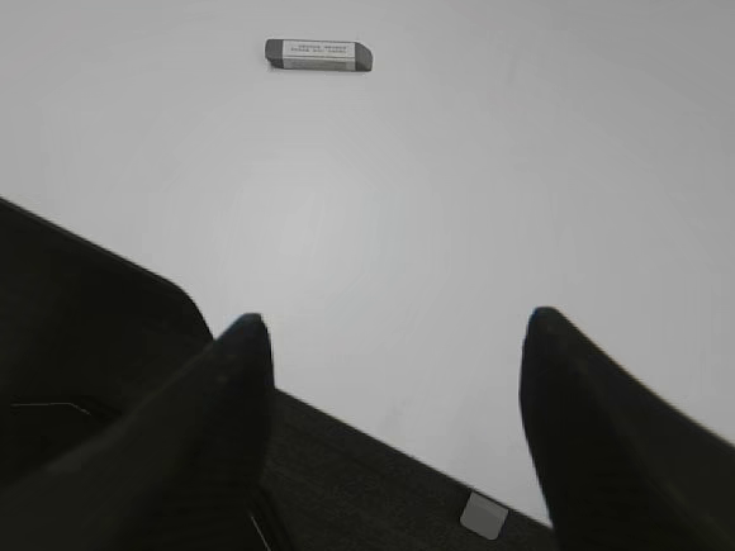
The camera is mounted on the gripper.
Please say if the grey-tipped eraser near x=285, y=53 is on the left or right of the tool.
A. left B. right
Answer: A.
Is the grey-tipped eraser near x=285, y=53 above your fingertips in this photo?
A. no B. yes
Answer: B.
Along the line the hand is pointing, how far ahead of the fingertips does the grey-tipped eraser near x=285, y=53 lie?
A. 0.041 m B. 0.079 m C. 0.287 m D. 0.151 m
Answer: C.
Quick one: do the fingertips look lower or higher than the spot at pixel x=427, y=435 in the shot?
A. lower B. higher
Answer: B.
